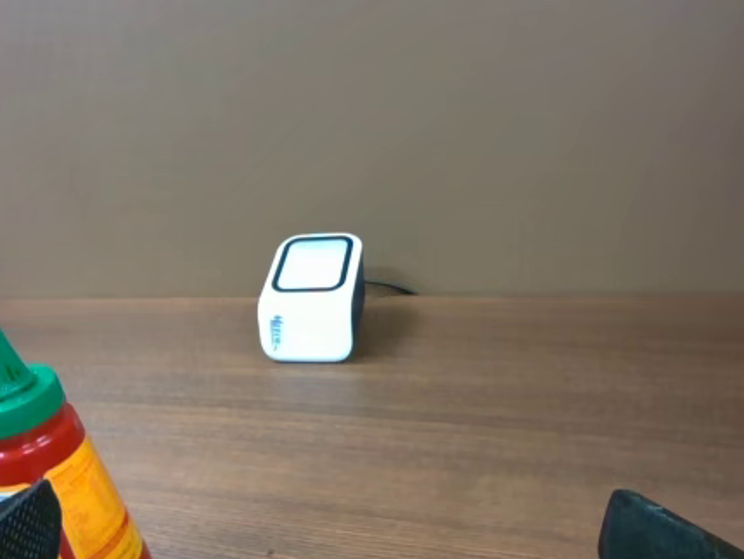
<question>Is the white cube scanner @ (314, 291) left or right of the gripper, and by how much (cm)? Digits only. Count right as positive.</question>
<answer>-1.8</answer>
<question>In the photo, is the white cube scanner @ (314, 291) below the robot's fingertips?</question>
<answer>no</answer>
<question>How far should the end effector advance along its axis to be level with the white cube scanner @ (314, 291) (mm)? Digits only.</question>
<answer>404</answer>
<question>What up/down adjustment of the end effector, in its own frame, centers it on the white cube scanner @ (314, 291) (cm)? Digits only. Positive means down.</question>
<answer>12.8</answer>
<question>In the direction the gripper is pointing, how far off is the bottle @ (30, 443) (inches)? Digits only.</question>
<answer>4.1</answer>
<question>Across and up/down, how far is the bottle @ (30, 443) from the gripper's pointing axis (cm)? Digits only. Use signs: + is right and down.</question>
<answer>-11.9, 6.8</answer>
